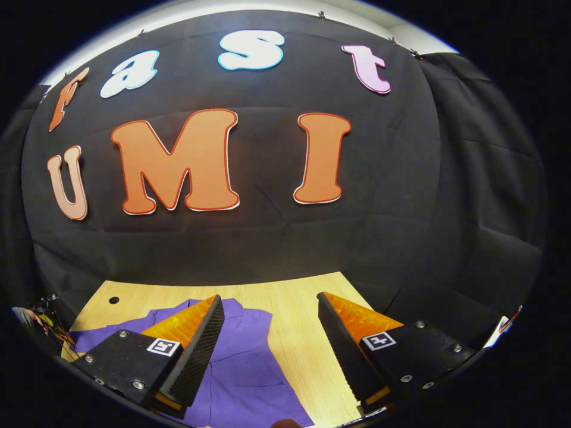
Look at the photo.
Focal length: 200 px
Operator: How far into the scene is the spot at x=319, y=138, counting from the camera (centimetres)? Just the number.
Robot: 47.1
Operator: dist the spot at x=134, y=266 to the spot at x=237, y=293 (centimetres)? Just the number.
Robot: 41.4
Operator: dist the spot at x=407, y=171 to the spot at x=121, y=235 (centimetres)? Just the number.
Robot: 103.3
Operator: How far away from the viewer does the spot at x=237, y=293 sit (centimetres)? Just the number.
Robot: 63.9
